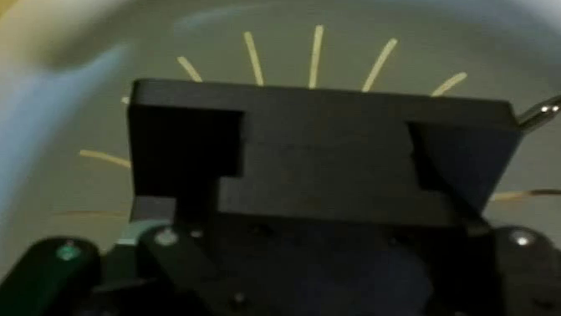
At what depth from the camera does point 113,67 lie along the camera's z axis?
0.668ft

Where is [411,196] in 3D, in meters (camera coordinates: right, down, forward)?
(0.028, 0.008, 0.139)

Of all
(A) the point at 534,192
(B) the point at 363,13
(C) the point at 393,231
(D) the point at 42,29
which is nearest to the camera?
(C) the point at 393,231

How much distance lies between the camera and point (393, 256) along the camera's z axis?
0.453ft

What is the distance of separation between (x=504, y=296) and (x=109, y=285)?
0.221ft

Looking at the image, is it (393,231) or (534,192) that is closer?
(393,231)

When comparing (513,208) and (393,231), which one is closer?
(393,231)

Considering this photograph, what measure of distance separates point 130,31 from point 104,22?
0.42 inches

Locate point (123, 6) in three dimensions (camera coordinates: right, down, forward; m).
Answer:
(-0.048, -0.047, 0.184)

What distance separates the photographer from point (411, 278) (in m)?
0.143

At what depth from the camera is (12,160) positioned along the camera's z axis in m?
0.196

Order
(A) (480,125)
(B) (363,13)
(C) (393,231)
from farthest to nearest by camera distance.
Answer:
(B) (363,13) → (A) (480,125) → (C) (393,231)

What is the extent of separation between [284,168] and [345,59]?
9.7 centimetres

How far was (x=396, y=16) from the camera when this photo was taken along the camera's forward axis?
202 mm

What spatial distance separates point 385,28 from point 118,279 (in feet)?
0.435

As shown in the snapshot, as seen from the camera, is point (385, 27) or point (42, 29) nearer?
point (42, 29)

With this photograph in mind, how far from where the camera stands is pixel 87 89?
0.203 meters

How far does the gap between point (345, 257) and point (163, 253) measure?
42 millimetres

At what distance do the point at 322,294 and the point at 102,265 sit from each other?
0.054 m

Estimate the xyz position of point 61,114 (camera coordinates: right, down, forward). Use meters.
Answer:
(-0.075, -0.015, 0.202)

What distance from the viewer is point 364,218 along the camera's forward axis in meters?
0.132

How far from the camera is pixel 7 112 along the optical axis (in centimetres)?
18.6

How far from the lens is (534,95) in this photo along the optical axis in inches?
8.14
